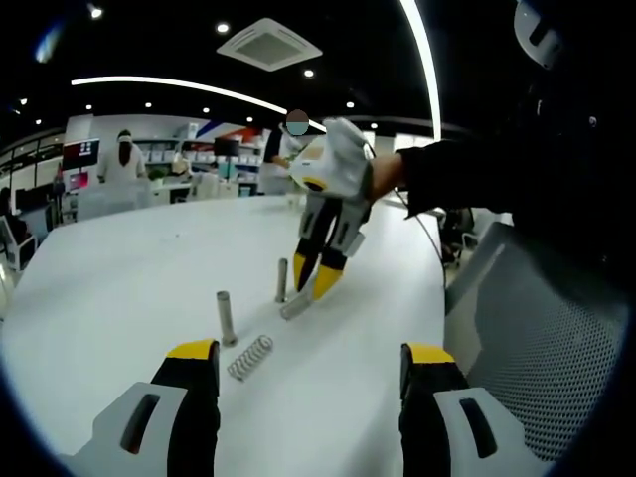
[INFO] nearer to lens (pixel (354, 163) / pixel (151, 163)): pixel (354, 163)
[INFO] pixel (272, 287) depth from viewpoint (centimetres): 30.3
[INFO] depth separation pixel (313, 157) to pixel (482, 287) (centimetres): 5.1
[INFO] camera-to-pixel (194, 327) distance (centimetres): 19.1
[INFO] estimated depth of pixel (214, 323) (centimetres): 20.6
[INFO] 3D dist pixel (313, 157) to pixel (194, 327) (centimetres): 21.9
